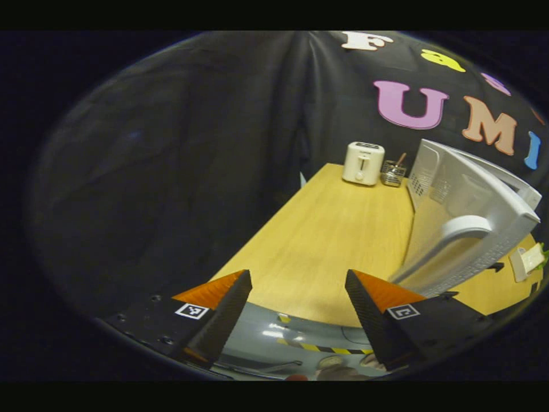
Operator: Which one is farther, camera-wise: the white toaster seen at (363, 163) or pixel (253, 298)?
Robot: The white toaster seen at (363, 163)
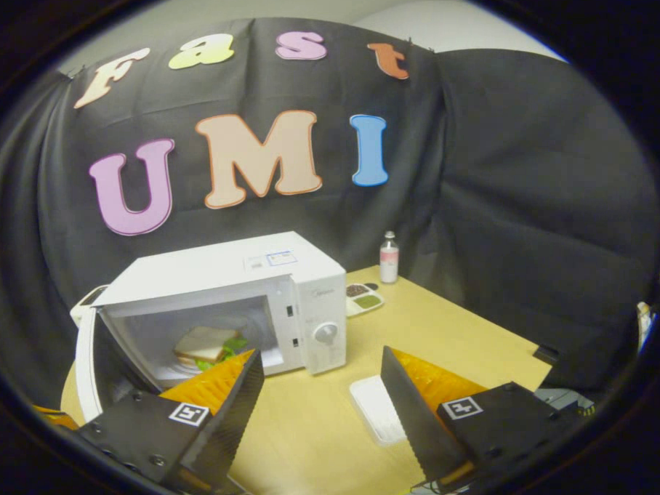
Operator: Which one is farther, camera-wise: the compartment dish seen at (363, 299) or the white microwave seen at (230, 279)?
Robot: The compartment dish
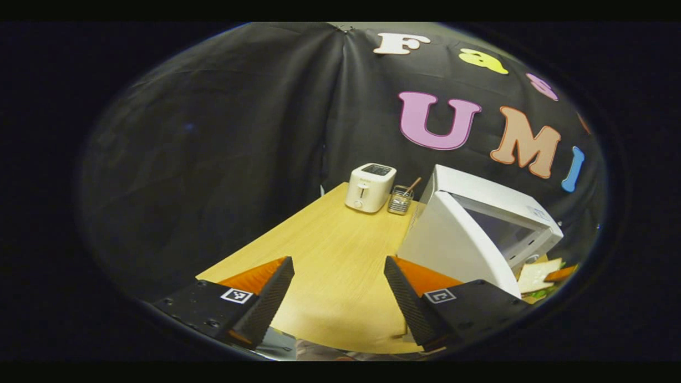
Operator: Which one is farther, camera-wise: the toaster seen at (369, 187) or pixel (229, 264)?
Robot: The toaster seen at (369, 187)
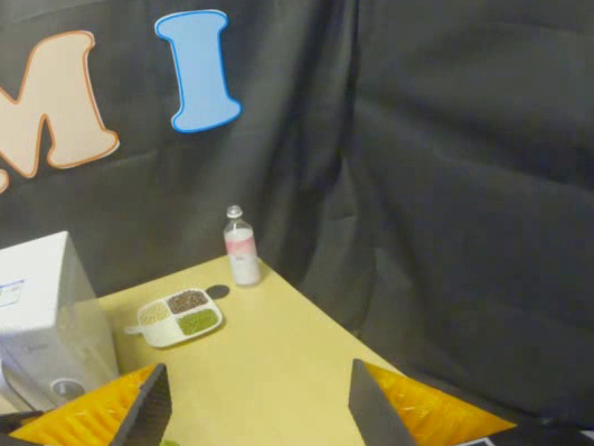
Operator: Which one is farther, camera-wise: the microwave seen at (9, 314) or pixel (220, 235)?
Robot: Pixel (220, 235)
